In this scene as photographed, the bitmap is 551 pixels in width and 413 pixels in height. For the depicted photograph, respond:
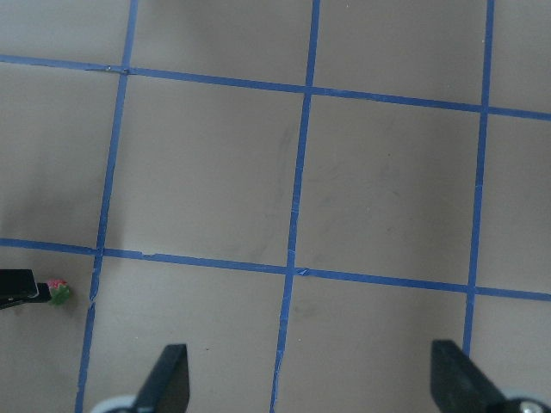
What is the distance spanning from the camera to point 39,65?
0.514 m

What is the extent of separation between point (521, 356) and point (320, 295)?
27.1cm

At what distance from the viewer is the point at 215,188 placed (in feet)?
1.682

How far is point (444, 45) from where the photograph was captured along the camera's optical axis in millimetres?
527

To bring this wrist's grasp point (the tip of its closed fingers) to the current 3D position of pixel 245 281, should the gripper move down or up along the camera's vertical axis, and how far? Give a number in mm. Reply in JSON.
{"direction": "down", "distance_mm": 36}

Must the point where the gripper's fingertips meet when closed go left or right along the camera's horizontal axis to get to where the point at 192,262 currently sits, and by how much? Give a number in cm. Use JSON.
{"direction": "left", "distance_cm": 11.9}

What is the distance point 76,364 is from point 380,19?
23.28 inches

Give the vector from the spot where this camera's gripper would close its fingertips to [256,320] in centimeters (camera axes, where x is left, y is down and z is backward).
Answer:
(3.8, 8.5, -34.7)

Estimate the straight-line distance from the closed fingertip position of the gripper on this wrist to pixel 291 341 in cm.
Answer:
36.4

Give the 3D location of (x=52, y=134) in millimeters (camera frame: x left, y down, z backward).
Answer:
(288, -94, -511)

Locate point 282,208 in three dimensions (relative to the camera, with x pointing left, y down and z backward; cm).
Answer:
(-0.8, 0.1, -51.4)

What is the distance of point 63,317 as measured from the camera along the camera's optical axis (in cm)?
50.0

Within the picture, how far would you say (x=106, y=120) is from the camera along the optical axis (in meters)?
0.513

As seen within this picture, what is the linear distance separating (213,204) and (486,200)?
0.354 m

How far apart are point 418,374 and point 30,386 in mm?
489

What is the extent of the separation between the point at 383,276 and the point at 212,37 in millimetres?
381

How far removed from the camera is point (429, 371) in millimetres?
509

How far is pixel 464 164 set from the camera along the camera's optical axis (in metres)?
0.521

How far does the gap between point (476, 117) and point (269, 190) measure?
28.8cm

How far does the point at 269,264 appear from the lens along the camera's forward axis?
1.674ft

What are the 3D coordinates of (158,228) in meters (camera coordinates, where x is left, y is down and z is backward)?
(0.150, 0.026, -0.509)

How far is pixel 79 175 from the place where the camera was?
0.509 m
